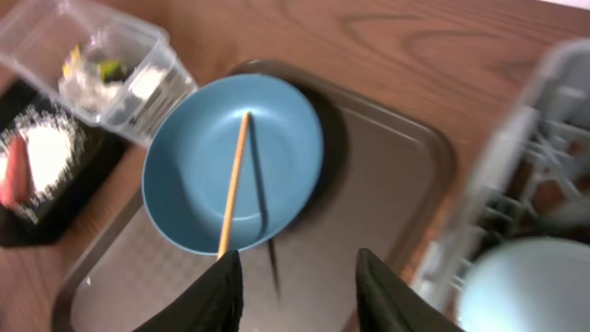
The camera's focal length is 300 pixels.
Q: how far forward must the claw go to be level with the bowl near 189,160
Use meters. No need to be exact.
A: Approximately 0.26m
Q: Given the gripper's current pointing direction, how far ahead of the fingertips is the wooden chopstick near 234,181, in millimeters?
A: Approximately 211mm
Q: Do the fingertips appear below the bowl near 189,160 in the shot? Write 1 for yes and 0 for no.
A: 1
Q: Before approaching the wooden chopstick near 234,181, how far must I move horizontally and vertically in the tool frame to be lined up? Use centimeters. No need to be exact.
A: 6cm left, 8cm down
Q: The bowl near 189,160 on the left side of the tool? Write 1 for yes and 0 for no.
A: 1
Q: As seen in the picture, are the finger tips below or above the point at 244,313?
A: Above
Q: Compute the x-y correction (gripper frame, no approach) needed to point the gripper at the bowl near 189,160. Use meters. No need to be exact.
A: 0.13m left, 0.08m down
